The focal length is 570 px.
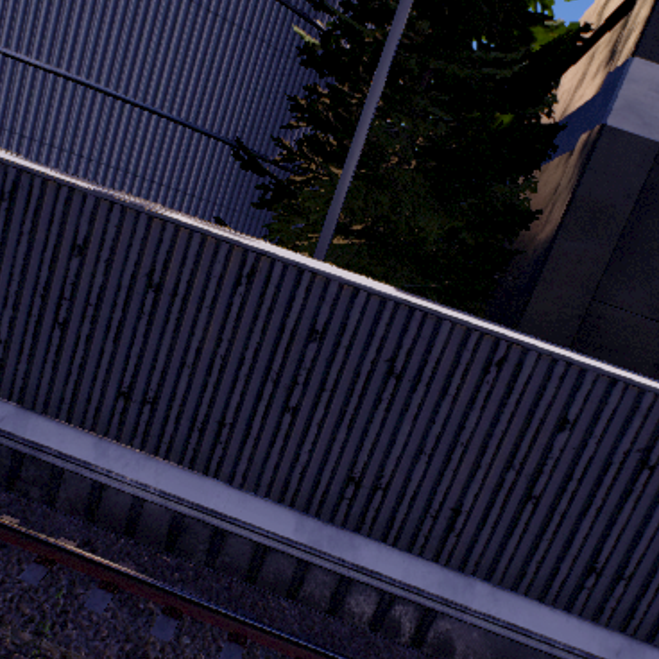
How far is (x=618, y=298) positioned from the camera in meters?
9.89

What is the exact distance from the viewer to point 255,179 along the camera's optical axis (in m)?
13.7

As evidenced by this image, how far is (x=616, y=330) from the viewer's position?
9.94 metres

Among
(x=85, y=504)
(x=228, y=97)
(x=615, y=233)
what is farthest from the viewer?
(x=228, y=97)

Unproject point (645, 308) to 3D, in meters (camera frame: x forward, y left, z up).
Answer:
(9.88, -5.25, 0.30)

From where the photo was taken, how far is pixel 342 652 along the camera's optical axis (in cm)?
646

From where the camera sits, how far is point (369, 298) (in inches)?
217

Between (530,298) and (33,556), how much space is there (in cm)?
819

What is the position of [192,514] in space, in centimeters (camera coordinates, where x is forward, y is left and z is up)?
(565, 140, -190)

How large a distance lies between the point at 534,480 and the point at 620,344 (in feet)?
17.8

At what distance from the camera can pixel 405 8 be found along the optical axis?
8.80 metres

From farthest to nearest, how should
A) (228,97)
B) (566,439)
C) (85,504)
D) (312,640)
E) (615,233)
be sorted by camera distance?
(228,97), (615,233), (312,640), (85,504), (566,439)

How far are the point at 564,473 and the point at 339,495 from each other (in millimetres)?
2200

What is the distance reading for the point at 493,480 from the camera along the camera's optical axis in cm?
563

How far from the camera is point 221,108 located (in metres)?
12.7

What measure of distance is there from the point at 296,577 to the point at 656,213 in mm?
8150

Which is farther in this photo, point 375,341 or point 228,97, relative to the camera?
point 228,97

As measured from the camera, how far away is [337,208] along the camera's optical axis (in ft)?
30.1

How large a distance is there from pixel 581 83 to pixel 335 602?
11.6 meters

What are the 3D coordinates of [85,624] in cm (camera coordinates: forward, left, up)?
(559, 253, -305)

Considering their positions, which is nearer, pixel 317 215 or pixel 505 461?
pixel 505 461

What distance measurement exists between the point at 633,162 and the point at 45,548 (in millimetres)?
9994

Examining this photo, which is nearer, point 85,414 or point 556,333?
point 85,414
